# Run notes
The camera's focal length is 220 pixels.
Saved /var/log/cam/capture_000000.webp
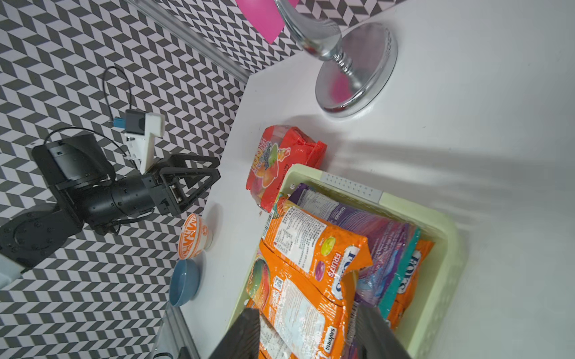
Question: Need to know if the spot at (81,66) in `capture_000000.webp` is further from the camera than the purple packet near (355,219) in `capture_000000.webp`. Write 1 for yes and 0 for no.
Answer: 1

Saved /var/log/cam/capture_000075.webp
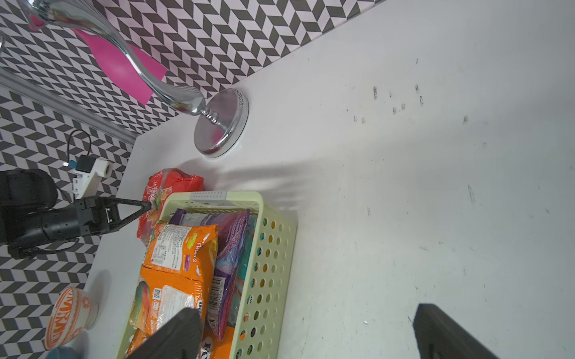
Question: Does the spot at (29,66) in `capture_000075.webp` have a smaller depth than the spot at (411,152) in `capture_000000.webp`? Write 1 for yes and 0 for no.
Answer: 0

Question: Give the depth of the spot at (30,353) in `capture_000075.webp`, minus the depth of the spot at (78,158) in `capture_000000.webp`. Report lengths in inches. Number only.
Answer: 9.7

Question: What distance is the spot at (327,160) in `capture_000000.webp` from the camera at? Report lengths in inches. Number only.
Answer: 14.2

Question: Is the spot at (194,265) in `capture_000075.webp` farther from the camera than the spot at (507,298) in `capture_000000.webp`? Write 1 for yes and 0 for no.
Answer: 1

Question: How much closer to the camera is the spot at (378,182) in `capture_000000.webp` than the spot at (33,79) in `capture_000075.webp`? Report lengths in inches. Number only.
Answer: 11.7

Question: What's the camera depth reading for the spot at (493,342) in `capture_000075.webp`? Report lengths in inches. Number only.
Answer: 6.9

